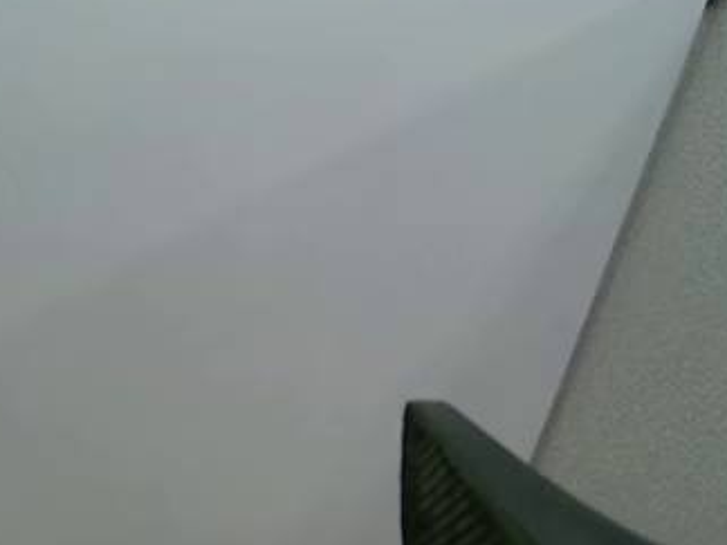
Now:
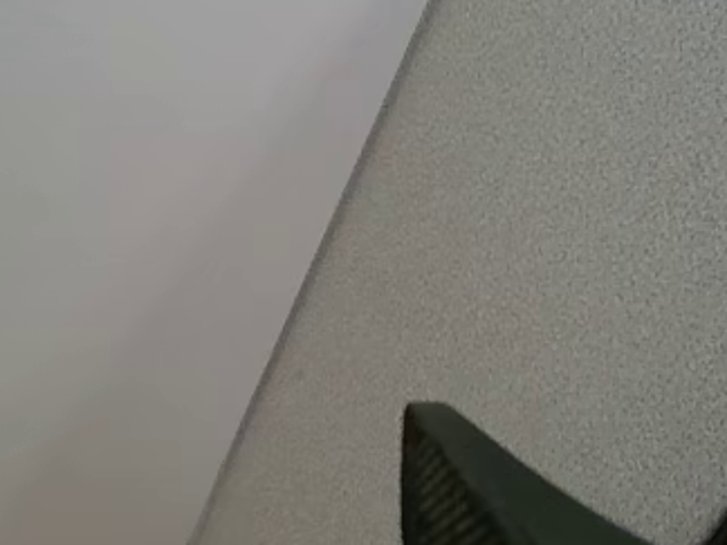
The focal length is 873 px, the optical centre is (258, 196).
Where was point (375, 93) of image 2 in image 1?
[586, 285]
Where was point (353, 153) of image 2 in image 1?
[566, 347]
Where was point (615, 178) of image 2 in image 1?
out of view
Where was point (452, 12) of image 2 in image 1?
[662, 200]
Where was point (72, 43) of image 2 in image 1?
[288, 259]
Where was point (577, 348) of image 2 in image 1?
out of view
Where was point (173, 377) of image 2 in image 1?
out of view
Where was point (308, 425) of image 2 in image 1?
out of view
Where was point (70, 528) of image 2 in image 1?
out of view
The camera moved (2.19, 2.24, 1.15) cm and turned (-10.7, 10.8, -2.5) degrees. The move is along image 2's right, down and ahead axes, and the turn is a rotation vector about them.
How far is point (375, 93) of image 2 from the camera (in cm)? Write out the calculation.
In image 1: (586, 285)
Lens distortion: small
Without the rotation = (586, 285) rotated by (10.7, -10.8, 2.5) degrees = (407, 131)
Parallax in y = 131 − 93 = 38 px
Pixels from centre = 131 − 196 = -65 px
Depth = (focal length × move down − pixels from centre × move ahead) / parallax = (873 × 2.24 − (-65) × 1.15) / 38 = (1955.52 − (-74.75)) / 38 = 2030.27 / 38 = 53.4 cm
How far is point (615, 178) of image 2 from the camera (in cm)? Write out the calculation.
In image 1: out of view, so can't triangulate
Estimated depth ≈ 41.2 cm
